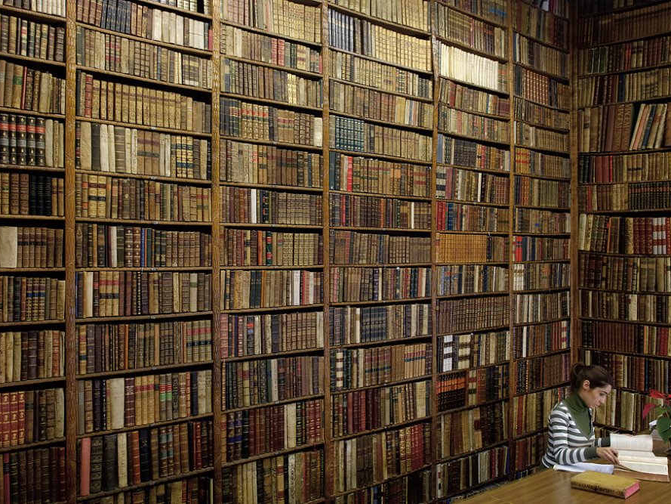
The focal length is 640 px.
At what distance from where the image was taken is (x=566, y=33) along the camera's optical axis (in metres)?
5.04

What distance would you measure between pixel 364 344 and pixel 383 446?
2.09 feet

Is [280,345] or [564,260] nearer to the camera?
[280,345]

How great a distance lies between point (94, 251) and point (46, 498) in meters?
1.07

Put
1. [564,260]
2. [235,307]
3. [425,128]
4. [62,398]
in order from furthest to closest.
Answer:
[564,260], [425,128], [235,307], [62,398]

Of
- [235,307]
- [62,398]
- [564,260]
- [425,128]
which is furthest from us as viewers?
[564,260]

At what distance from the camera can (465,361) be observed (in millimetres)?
4309

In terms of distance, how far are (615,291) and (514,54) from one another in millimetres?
1922

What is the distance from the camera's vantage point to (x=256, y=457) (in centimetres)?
331

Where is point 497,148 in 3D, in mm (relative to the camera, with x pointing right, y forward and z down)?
(1167, 4612, -747)

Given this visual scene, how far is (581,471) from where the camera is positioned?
2.80m

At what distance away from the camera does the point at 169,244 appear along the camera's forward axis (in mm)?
3072

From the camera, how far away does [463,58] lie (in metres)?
4.30

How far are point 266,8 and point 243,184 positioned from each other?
96 cm

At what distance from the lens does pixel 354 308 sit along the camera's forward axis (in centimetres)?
372

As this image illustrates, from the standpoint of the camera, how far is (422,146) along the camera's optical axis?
13.4ft

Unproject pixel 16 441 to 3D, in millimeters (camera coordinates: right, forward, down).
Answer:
(-1333, 2661, 793)

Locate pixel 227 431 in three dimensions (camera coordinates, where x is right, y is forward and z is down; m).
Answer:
(-0.55, 3.23, 0.91)

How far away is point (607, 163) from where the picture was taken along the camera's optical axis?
4.86 m

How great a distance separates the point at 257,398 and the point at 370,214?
1250mm

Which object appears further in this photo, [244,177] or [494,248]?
[494,248]

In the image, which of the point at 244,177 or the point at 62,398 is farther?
the point at 244,177

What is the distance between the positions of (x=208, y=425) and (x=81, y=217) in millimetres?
1180
